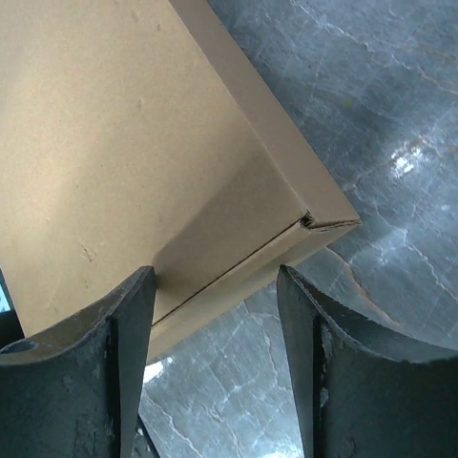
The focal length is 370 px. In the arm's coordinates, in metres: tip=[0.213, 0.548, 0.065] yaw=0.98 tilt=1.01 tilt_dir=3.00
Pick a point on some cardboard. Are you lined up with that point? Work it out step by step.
Cardboard: pixel (125, 142)
Spot straight below the gripper: (215, 275)
Error right in the image ≈ -0.035 m
Error up in the image ≈ 0.055 m
Image right, in the arm's axes = (cos(yaw), sin(yaw)) = (cos(0.98), sin(0.98)) = (0.557, 0.830)
Image up, in the arm's axes = (-sin(yaw), cos(yaw)) = (-0.830, 0.557)
Move = error right × image right + error up × image up = -0.035 × (0.557, 0.830) + 0.055 × (-0.830, 0.557) = (-0.065, 0.002) m
Goal = tip + move = (0.213, 0.548) + (-0.065, 0.002) = (0.148, 0.550) m
Length of the move = √((-0.065)² + 0.002²) = 0.065 m
Lined up (within 0.02 m)? 0.065 ≥ 0.02, so no
